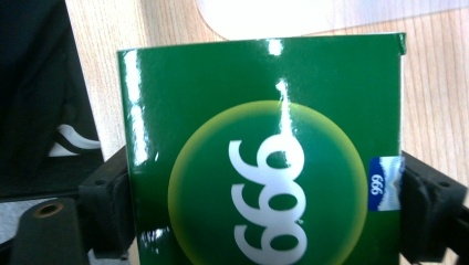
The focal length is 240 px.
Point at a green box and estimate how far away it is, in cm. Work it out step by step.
Position in the image: (262, 117)
Edges: (128, 150), (400, 148)
Size in pixels = √((400 − 128)² + (150 − 148)²) = 272 px
True size ≈ 7.6 cm
Distance from the camera = focal length × true size / size in pixels = 240 × 7.6 / 272 = 6.7 cm
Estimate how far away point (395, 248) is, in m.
0.071
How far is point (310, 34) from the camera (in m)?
0.135
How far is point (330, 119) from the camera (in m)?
0.065
